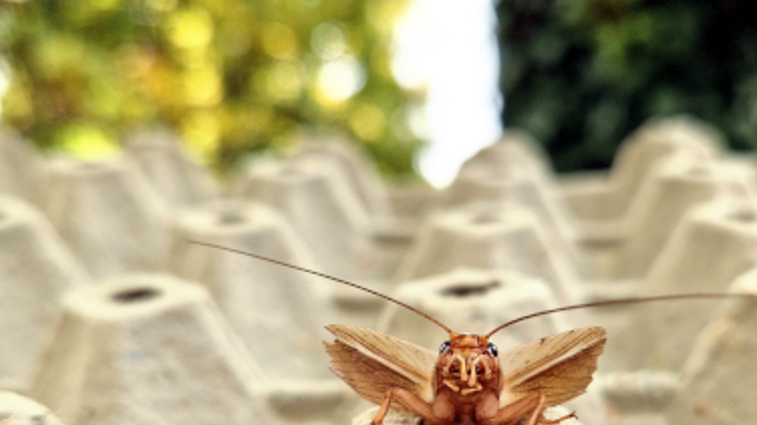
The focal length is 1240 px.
**Measure the brown insect near (466, 371) to point (89, 351), straight line. Tell me briefly.**
Straight line: 2.9 inches.

**Let me know the depth of the brown insect near (466, 371). Answer in a sentence.**
It's roughly 4.5 inches from the lens.

**which one closer to camera, point (89, 351) or point (524, 401)? Answer in a sentence.**
I'd say point (524, 401).

**How long would a straight line from point (524, 401) to point (351, 359) be? Tell me briefly.**
Around 0.7 inches, point to point.

**depth of point (351, 359)
Answer in a sentence.**
The camera is 4.8 inches from point (351, 359).

